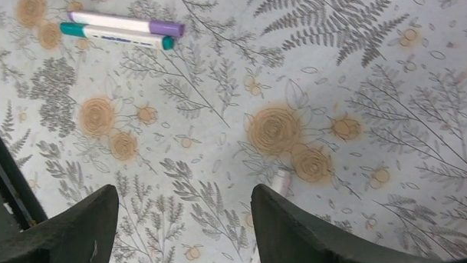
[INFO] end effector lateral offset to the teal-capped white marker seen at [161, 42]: 2 cm left
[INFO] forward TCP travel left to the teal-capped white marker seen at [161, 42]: 19 cm
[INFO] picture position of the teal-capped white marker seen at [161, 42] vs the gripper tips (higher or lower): higher
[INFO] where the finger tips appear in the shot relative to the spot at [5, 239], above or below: above
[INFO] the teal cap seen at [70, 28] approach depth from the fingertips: 22 cm
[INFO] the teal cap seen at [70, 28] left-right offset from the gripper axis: 11 cm left
